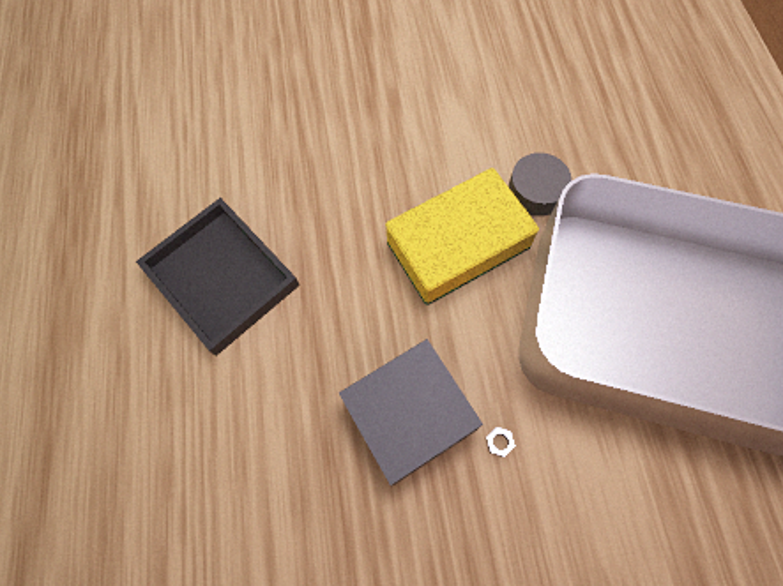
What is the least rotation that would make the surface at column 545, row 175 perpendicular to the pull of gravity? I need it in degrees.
0 degrees
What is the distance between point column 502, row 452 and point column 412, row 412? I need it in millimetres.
80 millimeters
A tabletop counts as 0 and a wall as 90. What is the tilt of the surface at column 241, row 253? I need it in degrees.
0 degrees
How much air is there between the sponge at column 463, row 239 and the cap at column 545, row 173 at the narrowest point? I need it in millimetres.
11 millimeters
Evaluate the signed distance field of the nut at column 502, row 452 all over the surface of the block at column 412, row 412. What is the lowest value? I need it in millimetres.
9 millimeters
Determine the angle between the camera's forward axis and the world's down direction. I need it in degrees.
19 degrees
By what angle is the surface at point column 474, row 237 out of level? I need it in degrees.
0 degrees
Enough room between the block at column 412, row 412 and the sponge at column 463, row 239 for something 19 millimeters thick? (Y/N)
Y
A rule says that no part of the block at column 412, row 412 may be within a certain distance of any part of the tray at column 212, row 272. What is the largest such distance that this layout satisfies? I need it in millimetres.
103 millimeters
